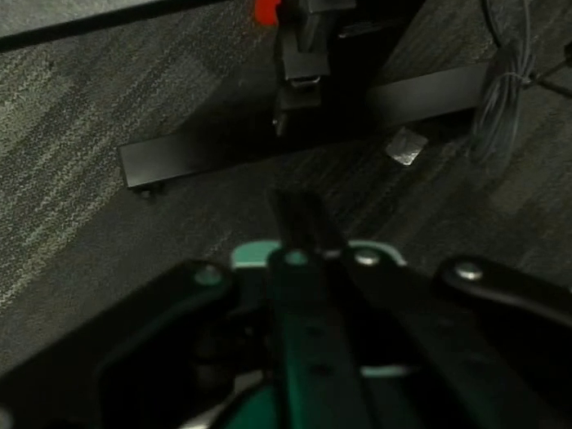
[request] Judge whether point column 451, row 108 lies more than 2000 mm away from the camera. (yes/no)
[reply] no
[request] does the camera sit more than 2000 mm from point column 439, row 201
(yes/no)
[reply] no
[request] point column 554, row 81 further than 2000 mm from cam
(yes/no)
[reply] no
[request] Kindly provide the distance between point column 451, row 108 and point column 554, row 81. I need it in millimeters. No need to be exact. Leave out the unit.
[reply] 204
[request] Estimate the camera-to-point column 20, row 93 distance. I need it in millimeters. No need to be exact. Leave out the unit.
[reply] 955
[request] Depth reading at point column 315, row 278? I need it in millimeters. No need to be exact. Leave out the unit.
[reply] 123
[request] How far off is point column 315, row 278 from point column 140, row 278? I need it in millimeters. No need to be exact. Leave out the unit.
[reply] 841
